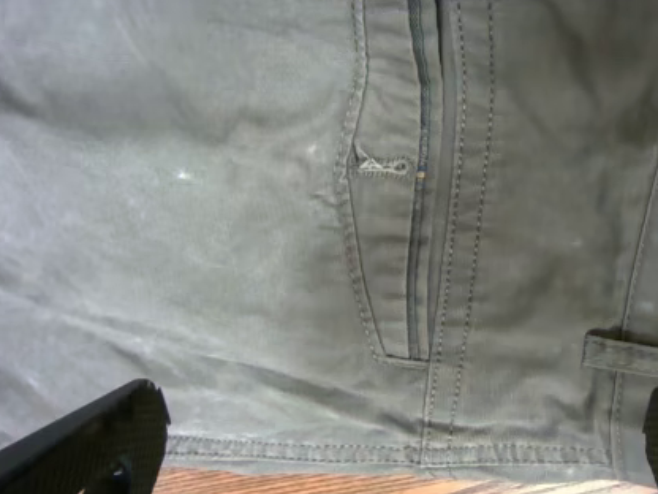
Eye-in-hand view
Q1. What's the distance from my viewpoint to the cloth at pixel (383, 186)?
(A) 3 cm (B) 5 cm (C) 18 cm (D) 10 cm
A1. (C) 18 cm

